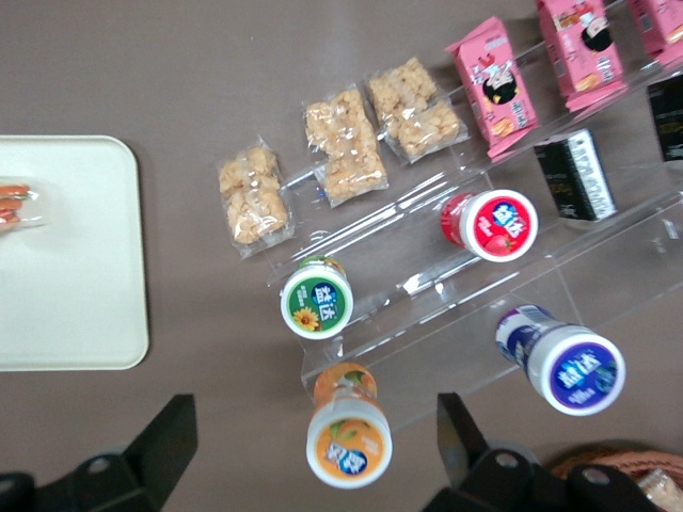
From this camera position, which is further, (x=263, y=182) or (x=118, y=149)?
(x=118, y=149)

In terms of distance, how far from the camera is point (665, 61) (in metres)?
0.41

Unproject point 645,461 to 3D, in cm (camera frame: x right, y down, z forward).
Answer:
(35.2, 24.2, 48.0)

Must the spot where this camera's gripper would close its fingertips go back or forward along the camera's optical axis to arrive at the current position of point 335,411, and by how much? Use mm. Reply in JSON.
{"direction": "forward", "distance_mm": 107}

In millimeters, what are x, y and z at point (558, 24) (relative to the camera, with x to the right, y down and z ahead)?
(203, -223, 390)

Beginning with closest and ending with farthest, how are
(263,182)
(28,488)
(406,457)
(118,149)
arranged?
(28,488) < (263,182) < (118,149) < (406,457)

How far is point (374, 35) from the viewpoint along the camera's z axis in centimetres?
45.0

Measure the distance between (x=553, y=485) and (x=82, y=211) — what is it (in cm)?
51.7

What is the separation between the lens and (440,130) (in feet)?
1.34

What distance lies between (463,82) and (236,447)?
493mm

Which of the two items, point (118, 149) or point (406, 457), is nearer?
point (118, 149)

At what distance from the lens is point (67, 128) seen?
1.487 feet

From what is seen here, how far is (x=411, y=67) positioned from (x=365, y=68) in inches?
2.09

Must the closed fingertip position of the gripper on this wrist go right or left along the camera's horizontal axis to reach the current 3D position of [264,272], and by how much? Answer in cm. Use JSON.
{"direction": "left", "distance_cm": 8.6}

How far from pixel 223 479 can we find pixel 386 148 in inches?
17.64

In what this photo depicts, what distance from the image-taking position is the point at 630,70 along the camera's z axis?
1.486 feet

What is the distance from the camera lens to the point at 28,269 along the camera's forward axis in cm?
46.9

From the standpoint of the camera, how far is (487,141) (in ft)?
1.37

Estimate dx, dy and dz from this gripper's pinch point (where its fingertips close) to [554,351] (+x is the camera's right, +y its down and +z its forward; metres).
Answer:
(0.142, 0.007, 0.104)

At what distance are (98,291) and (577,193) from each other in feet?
1.66

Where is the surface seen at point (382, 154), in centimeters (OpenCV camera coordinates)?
(4.1, -11.6, 46.4)

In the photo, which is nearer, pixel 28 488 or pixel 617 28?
pixel 28 488

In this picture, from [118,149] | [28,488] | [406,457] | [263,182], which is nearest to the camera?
[28,488]

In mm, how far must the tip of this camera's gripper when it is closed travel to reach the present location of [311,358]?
346

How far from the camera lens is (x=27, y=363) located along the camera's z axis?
18.94 inches

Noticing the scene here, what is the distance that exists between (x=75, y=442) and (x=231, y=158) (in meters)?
0.39

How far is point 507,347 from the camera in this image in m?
0.32
